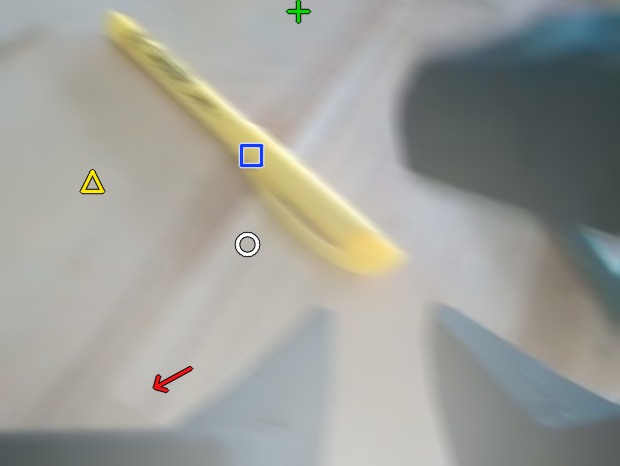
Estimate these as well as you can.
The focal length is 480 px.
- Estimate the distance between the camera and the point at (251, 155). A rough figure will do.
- 0.15 meters
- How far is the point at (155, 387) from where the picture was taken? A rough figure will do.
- 0.11 meters
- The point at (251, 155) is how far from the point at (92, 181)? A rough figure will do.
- 0.05 meters
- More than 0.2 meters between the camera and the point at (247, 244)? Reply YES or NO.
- NO
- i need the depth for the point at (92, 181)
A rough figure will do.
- 0.15 meters
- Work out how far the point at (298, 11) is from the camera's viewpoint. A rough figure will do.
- 0.20 meters
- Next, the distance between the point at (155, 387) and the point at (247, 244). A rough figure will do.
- 0.05 meters
